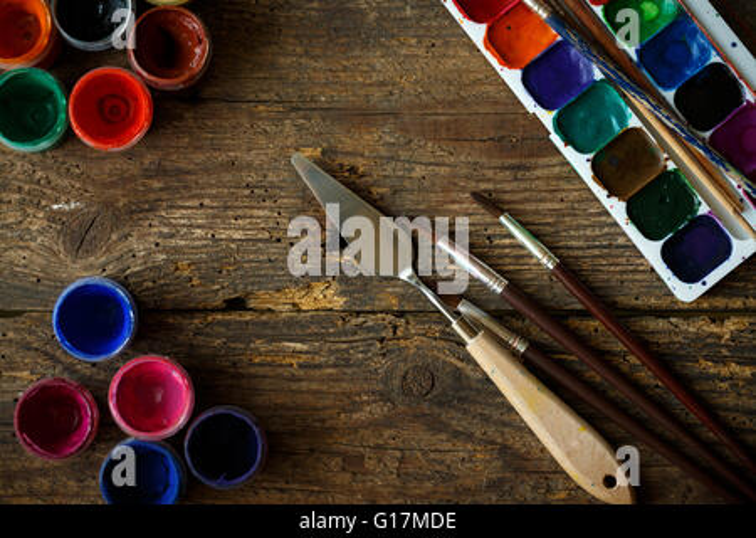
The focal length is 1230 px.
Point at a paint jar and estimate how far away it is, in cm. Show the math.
Location: (152, 397)
Edges: (108, 399), (194, 395)
Size in the image = √((194 - 108)² + (399 - 395)²) = 86 px
Physical size ≈ 3.7 cm
Distance from the camera = focal length × physical size / size in the image = 1230 × 3.7 / 86 = 52.9 cm
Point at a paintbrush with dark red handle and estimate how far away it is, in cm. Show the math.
Location: (587, 394)
Edges: (442, 296), (738, 501)
Size in the image = √((738 - 442)² + (501 - 296)²) = 360 px
Physical size ≈ 15.5 cm
Distance from the camera = focal length × physical size / size in the image = 1230 × 15.5 / 360 = 53.0 cm
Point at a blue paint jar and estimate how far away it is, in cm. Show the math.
Location: (141, 474)
Edges: (99, 474), (185, 474)
Size in the image = 185 - 99 = 86 px
Physical size ≈ 3.7 cm
Distance from the camera = focal length × physical size / size in the image = 1230 × 3.7 / 86 = 52.9 cm
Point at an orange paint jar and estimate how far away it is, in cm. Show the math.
Location: (110, 108)
Edges: (79, 79), (140, 138)
Size in the image = √((140 - 79)² + (138 - 79)²) = 85 px
Physical size ≈ 3.7 cm
Distance from the camera = focal length × physical size / size in the image = 1230 × 3.7 / 85 = 53.5 cm
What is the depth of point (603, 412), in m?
0.532
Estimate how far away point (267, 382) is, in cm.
54.6
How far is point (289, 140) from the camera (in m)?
0.550
